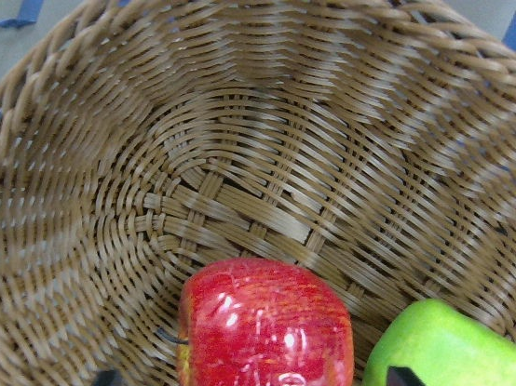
<question>If the green apple at [458, 357] slid a bit rightward in the camera's view, would the room between it and the gripper become larger or smaller?
A: larger
B: smaller</question>
<answer>A: larger</answer>
<question>To correct an aim that landed on the green apple at [458, 357] when the red apple at [264, 365] was the target, which way in the image should it move, left or right?
A: right
B: left</question>
<answer>B: left</answer>
